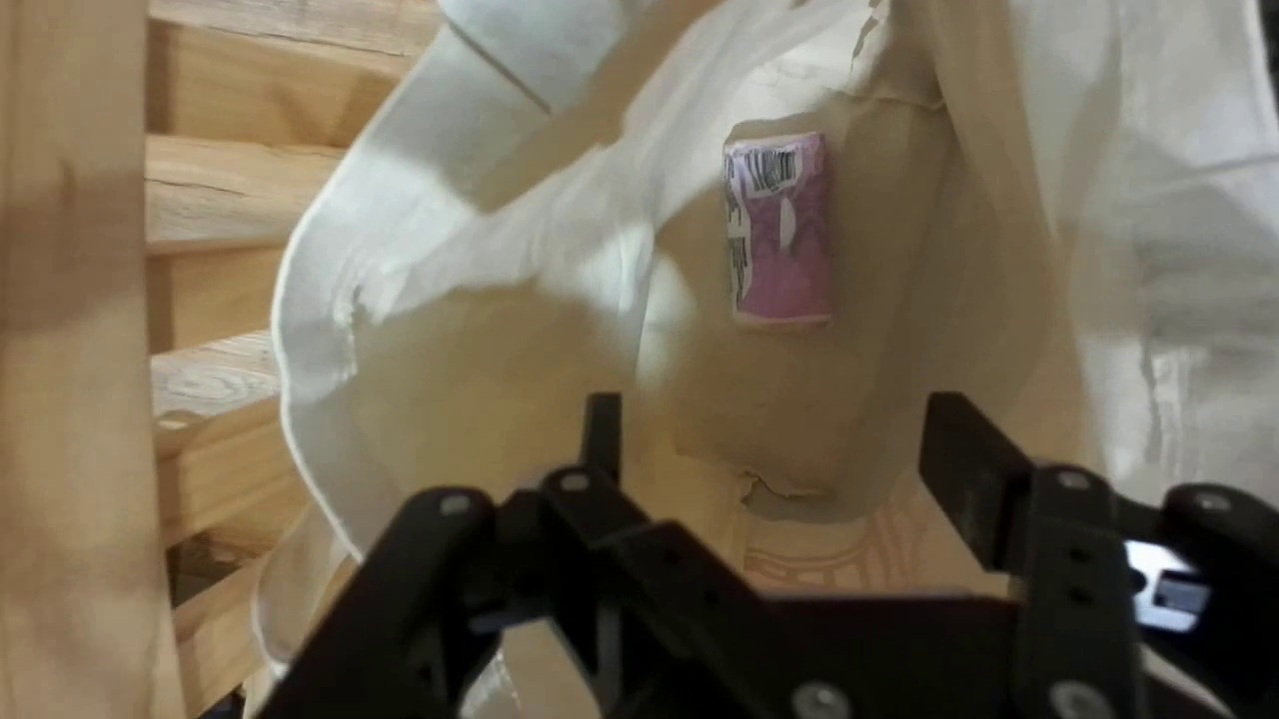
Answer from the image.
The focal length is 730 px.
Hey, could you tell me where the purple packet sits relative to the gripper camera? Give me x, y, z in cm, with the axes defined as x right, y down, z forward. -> (7.6, -11.5, 42.9)
